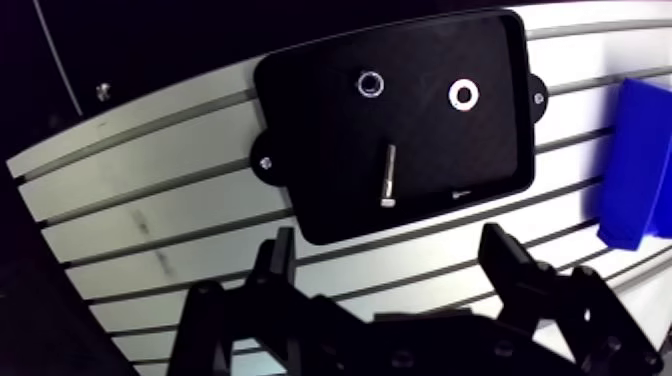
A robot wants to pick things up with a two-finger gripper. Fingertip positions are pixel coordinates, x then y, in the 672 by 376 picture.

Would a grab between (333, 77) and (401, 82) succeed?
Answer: Yes

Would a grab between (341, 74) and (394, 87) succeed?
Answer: Yes

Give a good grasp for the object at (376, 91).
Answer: [[350, 103], [384, 61]]

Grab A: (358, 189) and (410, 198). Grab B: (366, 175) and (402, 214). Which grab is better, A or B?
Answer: A

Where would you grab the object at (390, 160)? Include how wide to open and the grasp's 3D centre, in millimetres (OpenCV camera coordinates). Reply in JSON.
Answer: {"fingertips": [[352, 188], [416, 198]], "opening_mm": 53, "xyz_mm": [49, 1, 295]}

